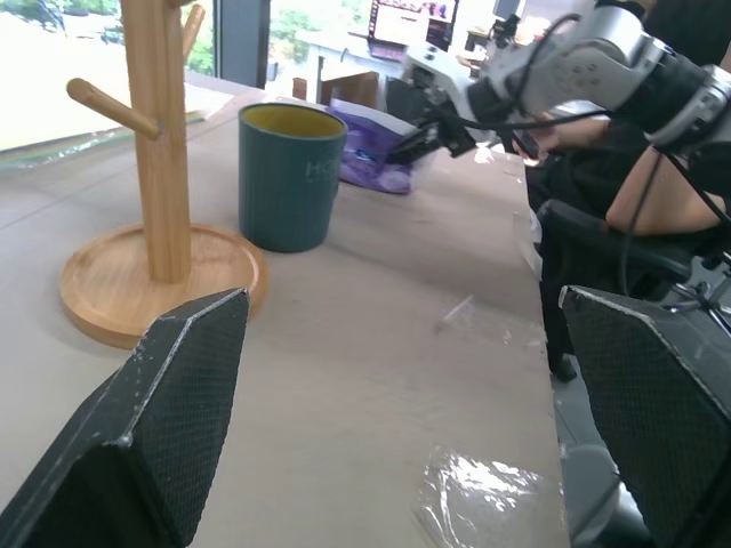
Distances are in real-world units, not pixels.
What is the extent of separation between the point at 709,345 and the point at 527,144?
1.309 ft

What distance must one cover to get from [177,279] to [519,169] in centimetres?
54.4

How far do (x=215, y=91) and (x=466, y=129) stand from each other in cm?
40.2

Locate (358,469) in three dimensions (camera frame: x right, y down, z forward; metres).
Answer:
(-0.004, 0.090, 0.208)

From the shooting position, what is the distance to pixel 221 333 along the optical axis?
8.2 cm

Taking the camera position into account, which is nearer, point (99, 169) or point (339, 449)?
point (339, 449)

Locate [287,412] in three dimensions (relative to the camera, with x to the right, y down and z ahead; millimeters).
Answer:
(-39, 69, 225)

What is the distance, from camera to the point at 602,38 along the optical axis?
0.299 metres

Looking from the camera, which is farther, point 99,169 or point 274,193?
point 99,169

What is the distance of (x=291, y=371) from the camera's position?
25.0 cm

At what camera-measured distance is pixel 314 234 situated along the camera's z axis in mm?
350

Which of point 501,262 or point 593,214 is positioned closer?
point 501,262

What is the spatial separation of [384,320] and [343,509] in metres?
0.134

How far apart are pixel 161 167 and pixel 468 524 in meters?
0.225

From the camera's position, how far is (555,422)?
0.853 ft

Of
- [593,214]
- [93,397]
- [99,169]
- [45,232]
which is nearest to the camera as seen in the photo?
[93,397]

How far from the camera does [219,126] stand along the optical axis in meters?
0.544

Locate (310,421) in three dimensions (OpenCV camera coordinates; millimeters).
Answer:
(-28, 73, 224)

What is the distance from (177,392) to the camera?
65 millimetres

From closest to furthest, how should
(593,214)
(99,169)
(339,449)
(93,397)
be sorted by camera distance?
(93,397) → (339,449) → (99,169) → (593,214)

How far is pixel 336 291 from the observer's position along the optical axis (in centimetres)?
32.0

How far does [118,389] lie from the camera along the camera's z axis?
60 millimetres

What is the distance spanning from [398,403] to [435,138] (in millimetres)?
260
